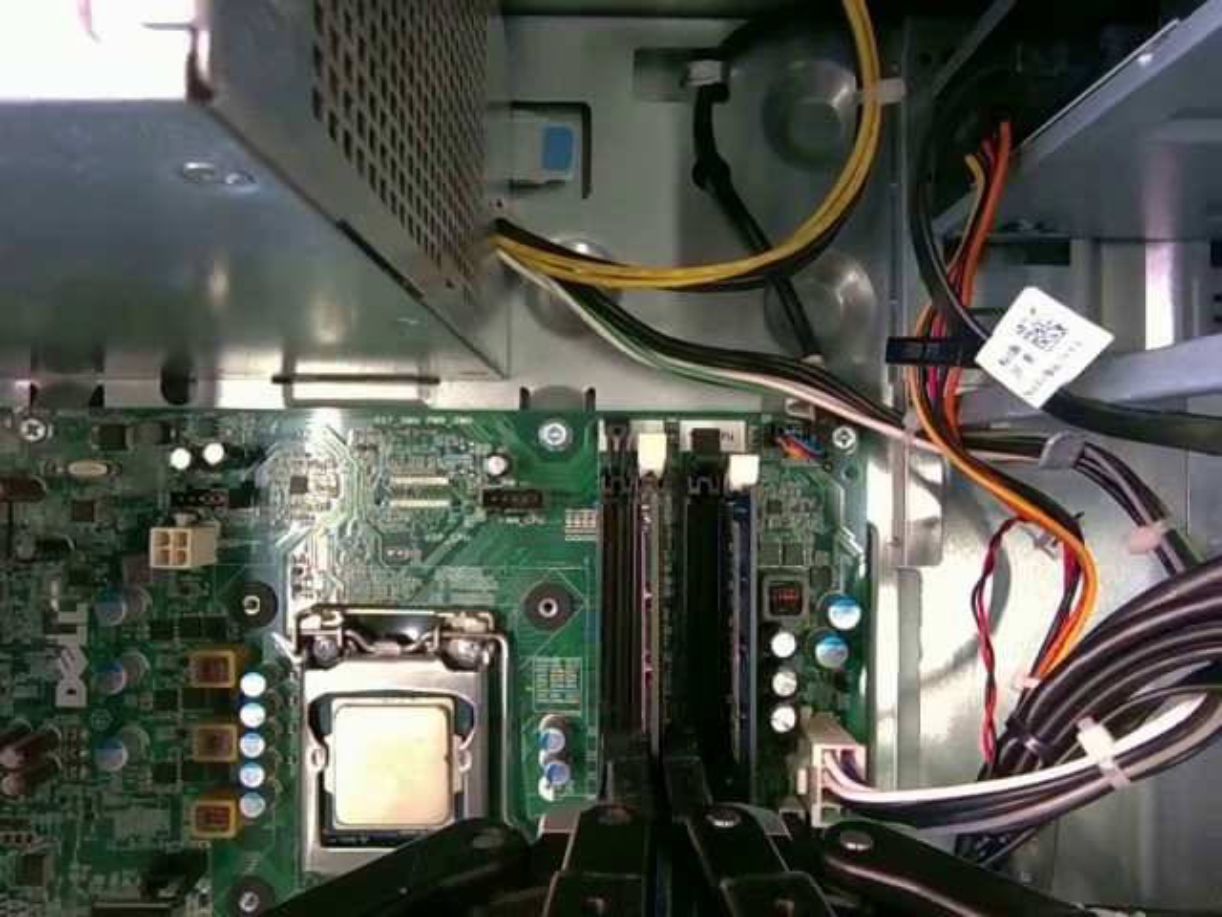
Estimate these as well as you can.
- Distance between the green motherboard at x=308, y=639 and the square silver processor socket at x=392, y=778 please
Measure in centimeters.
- The real-world distance between the green motherboard at x=308, y=639 and the square silver processor socket at x=392, y=778 is approximately 4.0 cm.
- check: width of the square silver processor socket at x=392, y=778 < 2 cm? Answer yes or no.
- No.
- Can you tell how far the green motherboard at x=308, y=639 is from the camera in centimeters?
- Relative to the camera, the green motherboard at x=308, y=639 sits at a depth of 18.7 cm.
